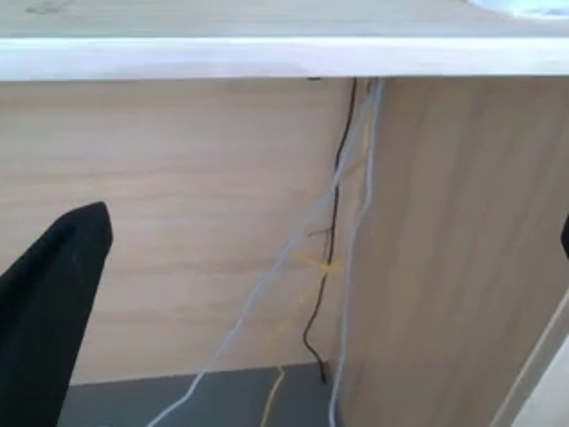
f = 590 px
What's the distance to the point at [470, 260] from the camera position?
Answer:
23.6in.
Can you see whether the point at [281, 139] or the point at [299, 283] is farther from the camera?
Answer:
The point at [299, 283].
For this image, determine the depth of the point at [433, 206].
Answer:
27.0in.
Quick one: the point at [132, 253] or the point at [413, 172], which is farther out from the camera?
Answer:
The point at [132, 253].
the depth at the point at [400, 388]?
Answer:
32.5in.
